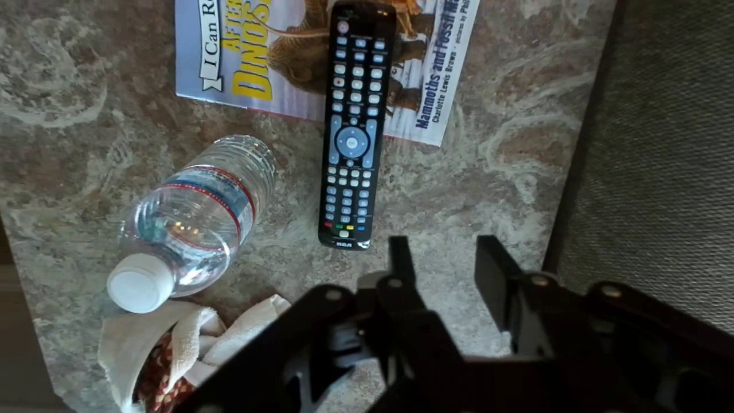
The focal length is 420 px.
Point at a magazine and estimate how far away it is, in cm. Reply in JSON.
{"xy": [248, 67], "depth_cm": 34.9}
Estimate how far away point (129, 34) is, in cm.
34.2
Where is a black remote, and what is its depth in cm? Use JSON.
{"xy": [363, 27], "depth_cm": 30.5}
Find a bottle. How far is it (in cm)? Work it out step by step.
Position in the image: (187, 227)
Edges: (160, 185), (226, 268)
Span in pixels = sqrt((226 - 160)**2 + (268 - 185)**2) = 106 px
Real span ~ 6.5 cm
Distance = focal length * real span / span in pixels = 420 * 6.5 / 106 = 25.8 cm
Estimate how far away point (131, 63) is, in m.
0.352
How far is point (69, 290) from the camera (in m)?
0.451
